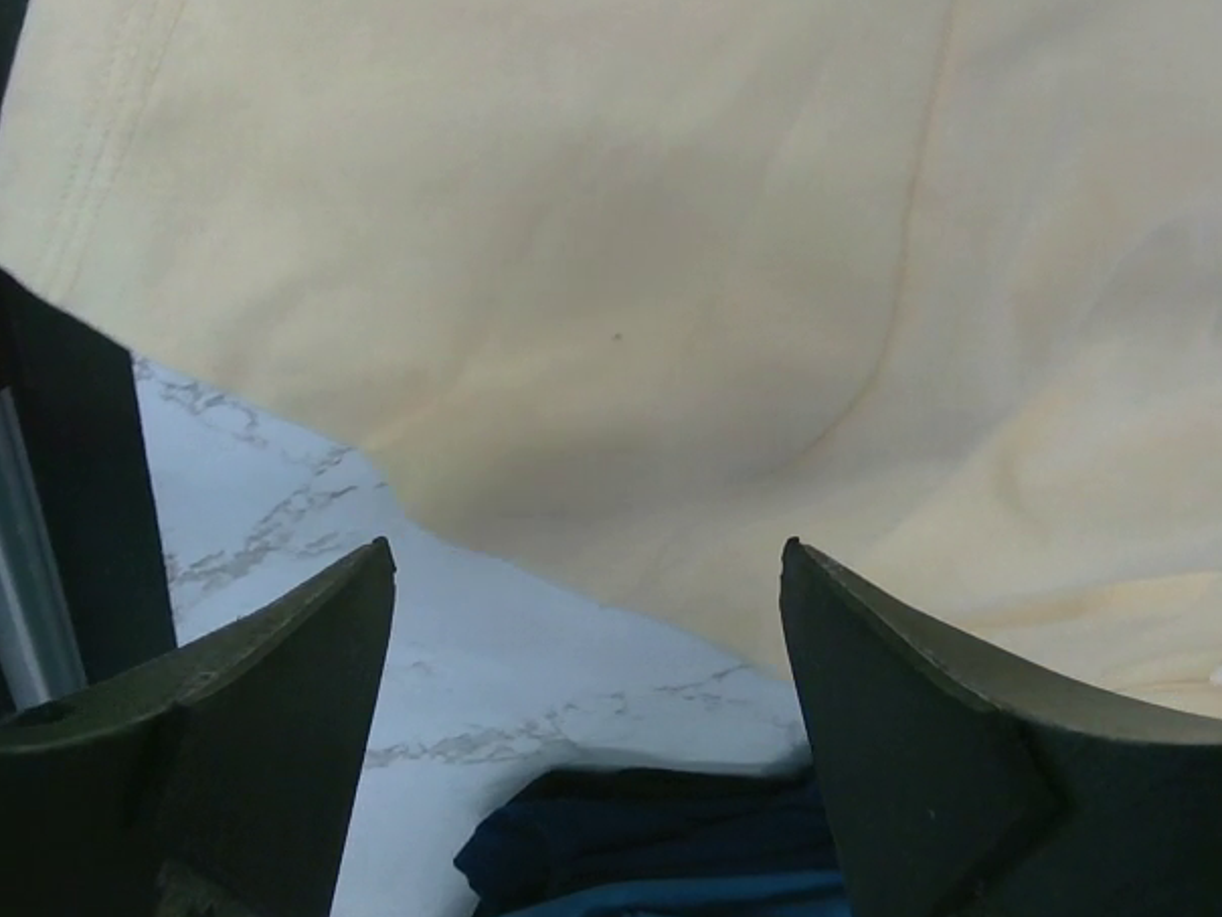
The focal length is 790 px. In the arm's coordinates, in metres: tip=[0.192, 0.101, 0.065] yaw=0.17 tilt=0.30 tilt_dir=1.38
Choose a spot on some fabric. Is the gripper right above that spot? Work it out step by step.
Fabric: pixel (583, 828)
Spot straight below the gripper: (561, 410)
Gap right in the image ~ 0.002 m
Gap up in the image ~ -0.144 m
Image right, in the arm's axes = (cos(yaw), sin(yaw)) = (cos(0.17), sin(0.17)) = (0.986, 0.169)
Image up, in the arm's axes = (-sin(yaw), cos(yaw)) = (-0.169, 0.986)
Move = gap right * image right + gap up * image up = 0.002 * (0.986, 0.169) + (-0.144) * (-0.169, 0.986) = (0.026, -0.142) m
Goal = tip + move = (0.192, 0.101) + (0.026, -0.142) = (0.218, -0.041) m
Distance to move = sqrt(0.026**2 + (-0.142)**2) = 0.144 m
Lined up (within 0.02 m)? 0.144 >= 0.02, so no
